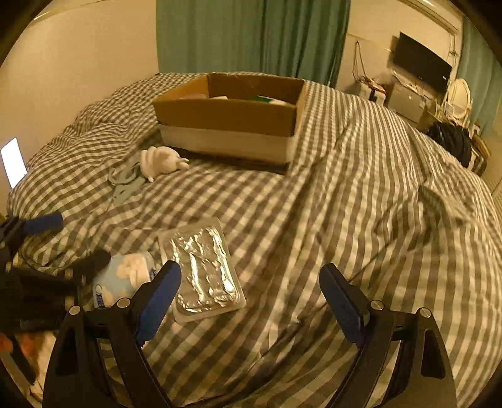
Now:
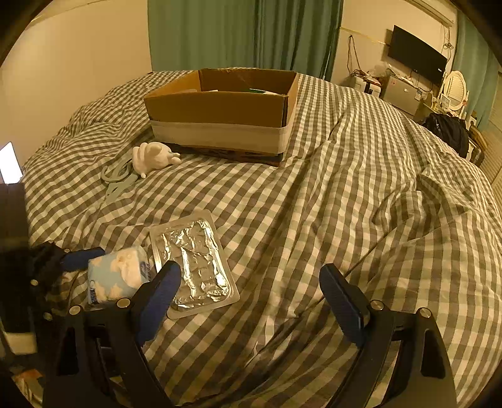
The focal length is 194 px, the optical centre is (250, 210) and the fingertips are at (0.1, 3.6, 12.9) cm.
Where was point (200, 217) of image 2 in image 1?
[208, 224]
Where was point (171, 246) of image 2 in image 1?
[179, 252]
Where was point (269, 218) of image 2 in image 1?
[275, 226]
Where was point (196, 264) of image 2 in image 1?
[204, 270]
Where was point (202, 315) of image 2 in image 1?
[209, 320]
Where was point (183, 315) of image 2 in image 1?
[190, 319]
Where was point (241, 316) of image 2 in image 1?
[248, 321]
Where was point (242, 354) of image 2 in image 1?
[248, 357]
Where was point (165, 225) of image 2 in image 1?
[173, 230]
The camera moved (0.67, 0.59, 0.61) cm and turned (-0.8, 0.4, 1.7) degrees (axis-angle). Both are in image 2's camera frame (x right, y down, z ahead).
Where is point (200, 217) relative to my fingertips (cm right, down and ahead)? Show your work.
In image 1: (208, 224)
Lens distortion: small
Corrected for the turn = (208, 224) rotated by (0.8, -0.4, -1.7) degrees = (207, 223)
Shift in x = 207 - 200 = 7 px, too small to triangulate
Depth by eye ≈ 19.9 cm
Right of the camera ≈ -5.3 cm
Down from the camera ≈ 0.7 cm
Offset = (right, down, depth) - fingertips = (-5.3, 0.7, 19.9) - (0.1, 3.6, 12.9) = (-5.4, -2.9, 7.0) cm
Would closing now pinch that exact spot? no
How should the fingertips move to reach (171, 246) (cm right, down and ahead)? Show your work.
In image 1: (179, 252)
Lens distortion: small
Corrected for the turn = (179, 252) rotated by (0.8, -0.4, -1.7) degrees = (179, 251)
Shift in x = 179 - 171 = 8 px, too small to triangulate
Depth by eye ≈ 17.6 cm
Right of the camera ≈ -7.8 cm
Down from the camera ≈ 3.6 cm
Offset = (right, down, depth) - fingertips = (-7.8, 3.6, 17.6) - (0.1, 3.6, 12.9) = (-7.9, 0.0, 4.7) cm
Would closing now pinch that exact spot? no
